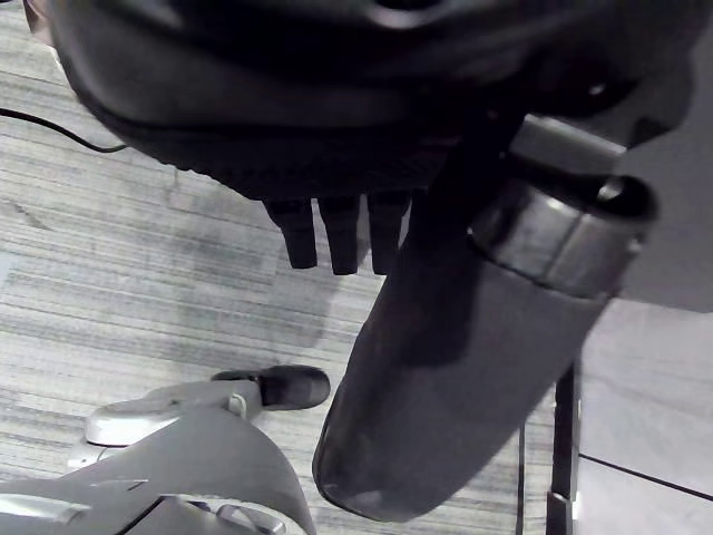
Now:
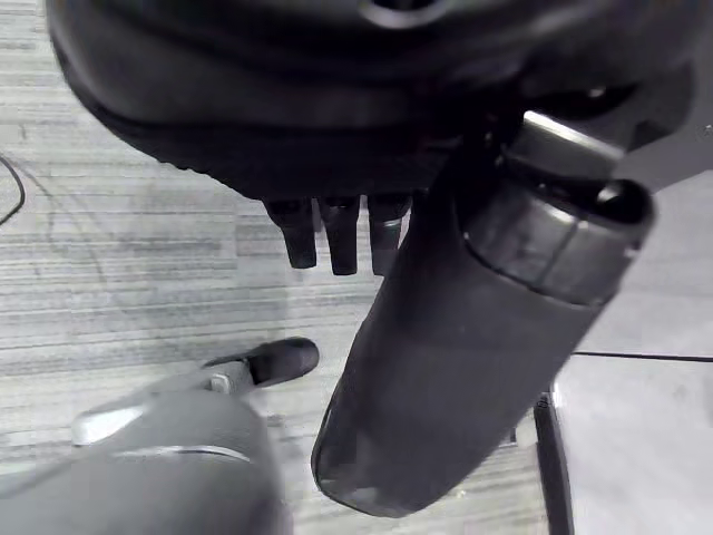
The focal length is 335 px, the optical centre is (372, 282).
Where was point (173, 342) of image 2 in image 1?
[194, 344]
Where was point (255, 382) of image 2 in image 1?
[263, 404]
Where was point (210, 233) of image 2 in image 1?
[256, 246]
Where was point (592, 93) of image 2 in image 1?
on the gripper
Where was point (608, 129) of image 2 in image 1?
on the gripper
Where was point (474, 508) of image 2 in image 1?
out of view
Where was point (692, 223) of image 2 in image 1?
out of view
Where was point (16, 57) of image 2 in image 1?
hidden
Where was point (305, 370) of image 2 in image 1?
[314, 402]
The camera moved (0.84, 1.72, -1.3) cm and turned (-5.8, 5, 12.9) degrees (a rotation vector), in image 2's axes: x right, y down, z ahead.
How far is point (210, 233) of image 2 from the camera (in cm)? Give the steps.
In image 1: (256, 246)
Lens distortion: small
With the camera's turn undone = (256, 246) rotated by (5.8, -5, -12.9) degrees = (211, 241)
Shift in y = 241 - 233 = 8 px, too small to triangulate
Depth by eye ~ 62.6 cm
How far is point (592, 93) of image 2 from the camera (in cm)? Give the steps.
In image 1: it moves with the camera, so can't triangulate
Depth by eye ~ 4.8 cm
